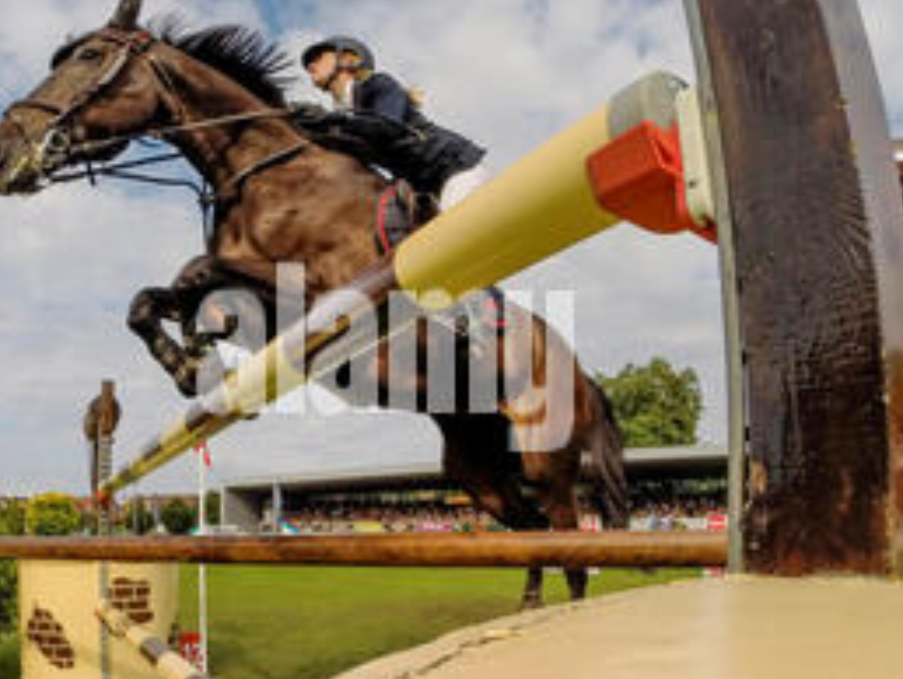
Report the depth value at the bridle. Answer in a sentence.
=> I'd say 3.41 m.
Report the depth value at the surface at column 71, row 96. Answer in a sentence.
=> I'd say 3.45 m.
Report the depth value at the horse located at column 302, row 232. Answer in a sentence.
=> I'd say 3.27 m.
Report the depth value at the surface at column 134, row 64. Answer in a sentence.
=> I'd say 3.55 m.
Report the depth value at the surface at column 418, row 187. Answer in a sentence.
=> I'd say 3.16 m.
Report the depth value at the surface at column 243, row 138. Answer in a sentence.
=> I'd say 3.53 m.
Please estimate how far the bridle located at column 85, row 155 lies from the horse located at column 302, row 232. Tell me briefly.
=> Somewhere around 0.76 m.
